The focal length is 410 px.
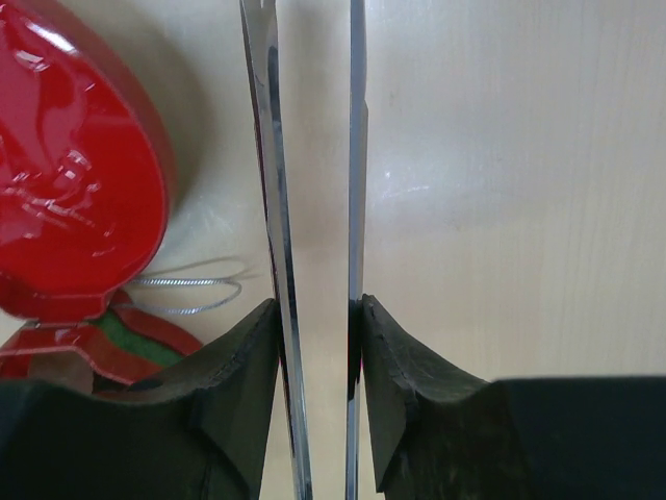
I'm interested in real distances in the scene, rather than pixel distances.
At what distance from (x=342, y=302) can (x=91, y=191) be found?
0.11m

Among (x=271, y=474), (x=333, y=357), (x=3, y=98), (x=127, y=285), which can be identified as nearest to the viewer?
(x=3, y=98)

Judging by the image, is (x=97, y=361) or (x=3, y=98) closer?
(x=3, y=98)

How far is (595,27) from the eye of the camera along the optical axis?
0.15 metres

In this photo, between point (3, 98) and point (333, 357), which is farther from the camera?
point (333, 357)

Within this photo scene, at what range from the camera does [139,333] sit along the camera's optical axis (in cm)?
17.7

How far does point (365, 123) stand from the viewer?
162 mm

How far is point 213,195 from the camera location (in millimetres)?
169

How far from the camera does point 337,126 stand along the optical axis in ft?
0.53

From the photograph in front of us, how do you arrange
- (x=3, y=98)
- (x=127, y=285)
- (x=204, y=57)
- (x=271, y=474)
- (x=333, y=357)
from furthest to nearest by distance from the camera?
1. (x=271, y=474)
2. (x=333, y=357)
3. (x=127, y=285)
4. (x=204, y=57)
5. (x=3, y=98)

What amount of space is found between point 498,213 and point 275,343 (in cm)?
11.9

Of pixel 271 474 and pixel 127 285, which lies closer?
pixel 127 285

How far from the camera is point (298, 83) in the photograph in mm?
153

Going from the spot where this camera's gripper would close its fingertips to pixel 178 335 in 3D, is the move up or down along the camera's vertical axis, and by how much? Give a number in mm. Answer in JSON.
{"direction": "down", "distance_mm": 19}

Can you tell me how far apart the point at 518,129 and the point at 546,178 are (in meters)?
0.03

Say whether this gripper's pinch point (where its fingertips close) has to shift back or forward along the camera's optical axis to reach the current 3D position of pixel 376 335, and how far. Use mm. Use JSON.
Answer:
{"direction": "back", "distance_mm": 46}

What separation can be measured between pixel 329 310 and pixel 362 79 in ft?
0.34

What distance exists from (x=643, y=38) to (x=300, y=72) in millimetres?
134

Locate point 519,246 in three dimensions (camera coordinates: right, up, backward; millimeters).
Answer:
(87, 3, -194)

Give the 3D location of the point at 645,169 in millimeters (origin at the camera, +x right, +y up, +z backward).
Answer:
(140, 38, -183)

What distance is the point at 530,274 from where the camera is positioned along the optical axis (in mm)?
202

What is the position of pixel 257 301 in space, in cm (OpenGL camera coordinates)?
(-3.6, -2.3, -19.3)

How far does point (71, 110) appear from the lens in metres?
0.12

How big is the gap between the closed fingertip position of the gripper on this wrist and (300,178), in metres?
0.06

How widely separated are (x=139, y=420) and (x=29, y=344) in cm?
13.9

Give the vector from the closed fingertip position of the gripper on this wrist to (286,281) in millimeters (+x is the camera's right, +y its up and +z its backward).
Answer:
(-17, 6, -40)

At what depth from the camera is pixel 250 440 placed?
90 millimetres
